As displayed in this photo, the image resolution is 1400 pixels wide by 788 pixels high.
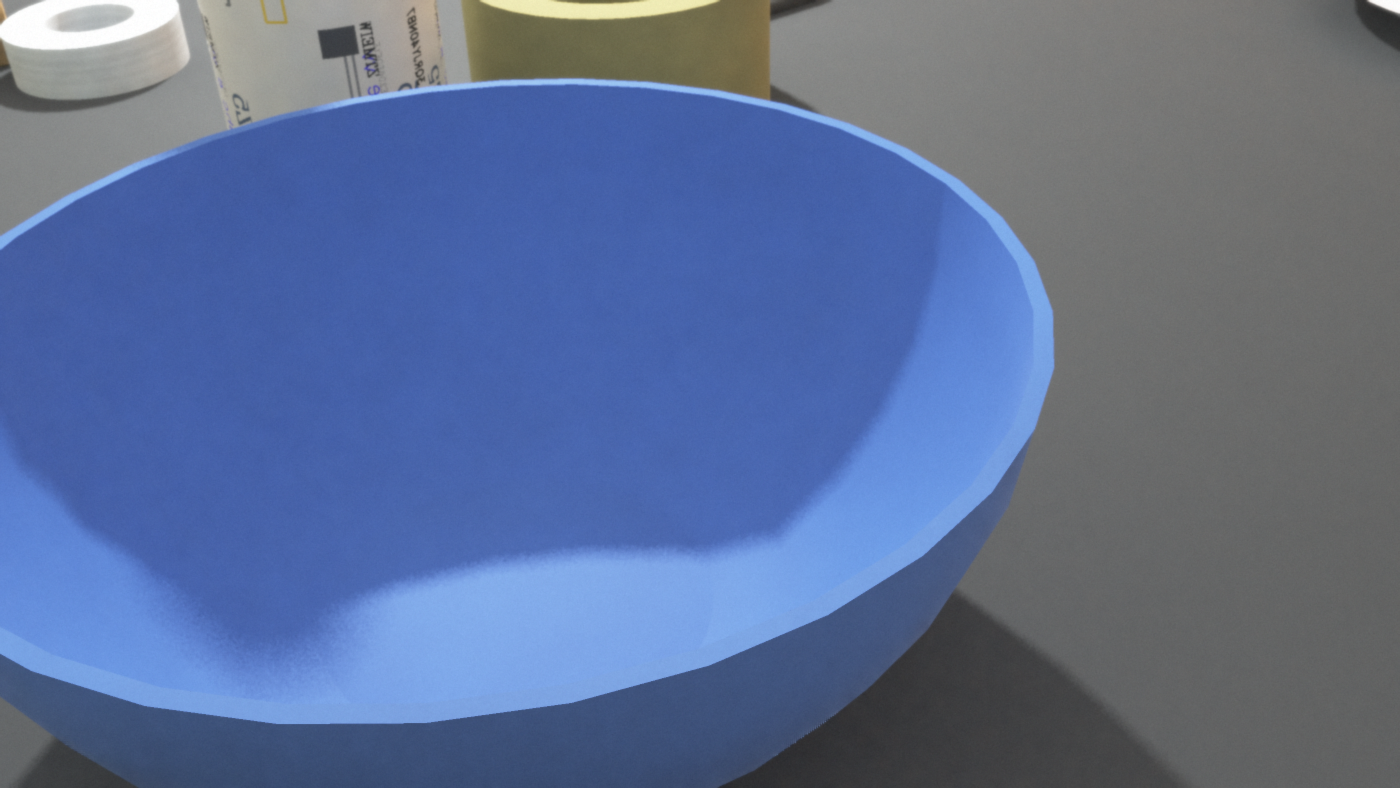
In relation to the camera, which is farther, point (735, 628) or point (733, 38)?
point (733, 38)

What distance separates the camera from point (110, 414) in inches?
10.69

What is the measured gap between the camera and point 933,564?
7.20 inches

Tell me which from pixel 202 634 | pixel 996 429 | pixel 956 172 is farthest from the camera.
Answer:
pixel 956 172

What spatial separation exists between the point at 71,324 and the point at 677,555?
0.412ft

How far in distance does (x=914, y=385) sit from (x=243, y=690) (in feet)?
0.446

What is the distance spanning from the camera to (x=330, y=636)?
267 mm

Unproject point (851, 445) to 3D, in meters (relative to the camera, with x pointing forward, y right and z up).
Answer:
(0.280, 0.030, -0.010)

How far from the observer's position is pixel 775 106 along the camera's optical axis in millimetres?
296

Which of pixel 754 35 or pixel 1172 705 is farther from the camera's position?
pixel 754 35

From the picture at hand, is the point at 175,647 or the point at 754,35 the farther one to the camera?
the point at 754,35

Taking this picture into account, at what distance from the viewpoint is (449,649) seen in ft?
0.862

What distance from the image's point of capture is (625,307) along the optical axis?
1.045 feet

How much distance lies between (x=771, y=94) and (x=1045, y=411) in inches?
7.92

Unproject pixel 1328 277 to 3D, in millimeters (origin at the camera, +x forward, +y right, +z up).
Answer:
(374, 168, 31)

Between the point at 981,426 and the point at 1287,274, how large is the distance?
0.177 meters

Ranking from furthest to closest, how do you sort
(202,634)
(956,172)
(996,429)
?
(956,172)
(202,634)
(996,429)

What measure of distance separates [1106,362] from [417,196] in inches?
6.68

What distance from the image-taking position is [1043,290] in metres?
0.230

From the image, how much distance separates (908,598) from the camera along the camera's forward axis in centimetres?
18.2

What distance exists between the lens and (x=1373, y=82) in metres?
0.480

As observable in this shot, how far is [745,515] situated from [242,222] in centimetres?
12.4

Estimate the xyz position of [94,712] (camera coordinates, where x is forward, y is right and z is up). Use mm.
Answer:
(167, -72, -38)
